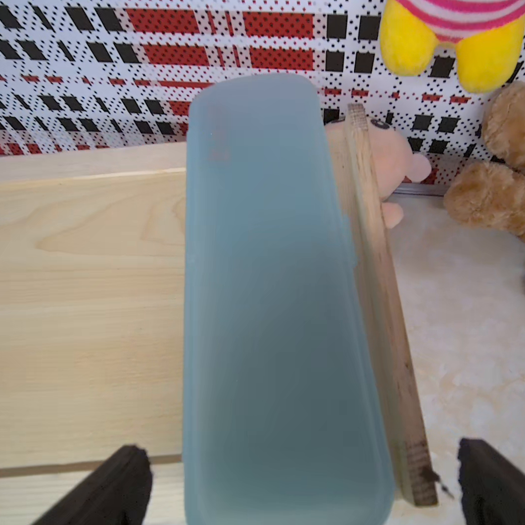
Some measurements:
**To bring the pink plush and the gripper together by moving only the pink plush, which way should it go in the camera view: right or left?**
left

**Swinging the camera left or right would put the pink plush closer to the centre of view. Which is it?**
right

